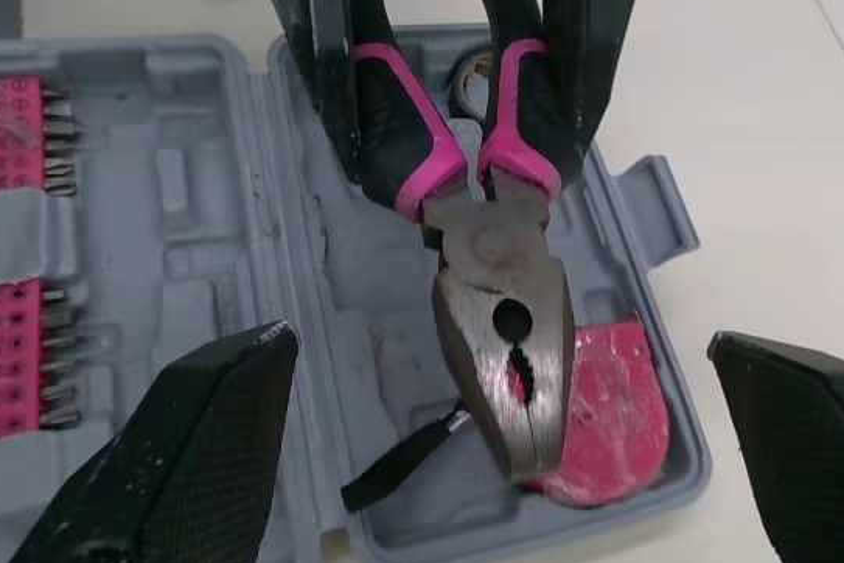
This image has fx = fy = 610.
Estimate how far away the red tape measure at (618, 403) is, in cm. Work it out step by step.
Physical size ≈ 6.5 cm
Endpoints: (585, 507), (643, 328)
Size in the image = √((643 − 585)² + (507 − 328)²) = 188 px
Distance = focal length × physical size ÷ size in the image = 610 × 6.5 ÷ 188 = 21.1 cm
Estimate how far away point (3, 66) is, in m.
0.20
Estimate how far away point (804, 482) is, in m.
0.08
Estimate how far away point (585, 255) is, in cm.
23.3
